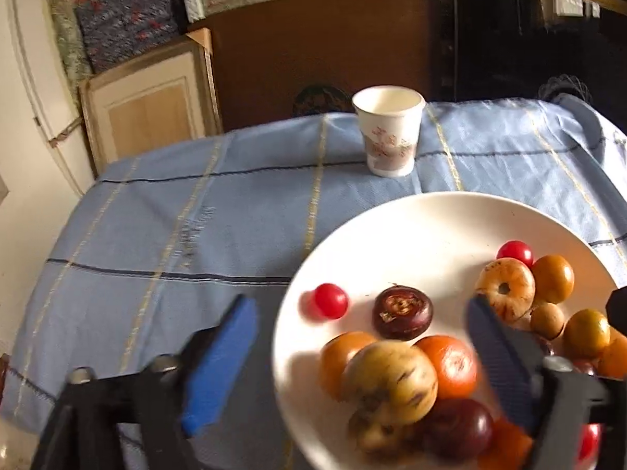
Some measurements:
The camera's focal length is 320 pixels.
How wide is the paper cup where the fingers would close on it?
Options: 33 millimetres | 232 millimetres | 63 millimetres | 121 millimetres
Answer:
63 millimetres
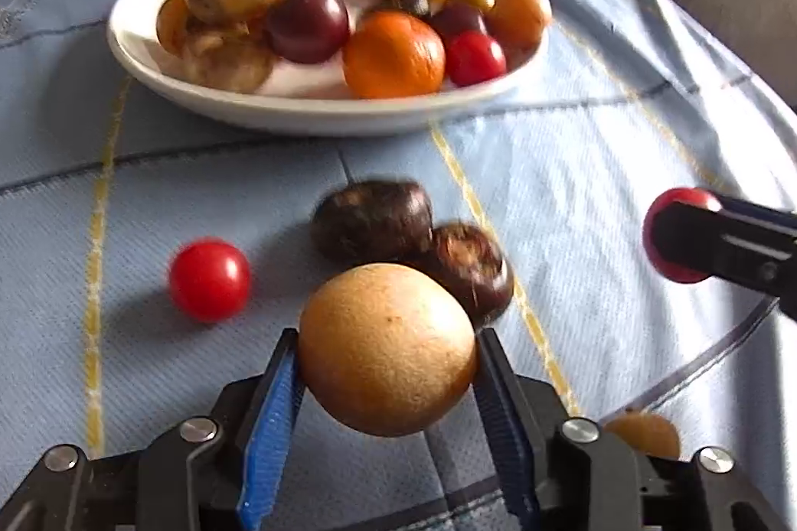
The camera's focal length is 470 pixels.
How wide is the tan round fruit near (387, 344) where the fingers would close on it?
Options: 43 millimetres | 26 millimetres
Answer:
43 millimetres
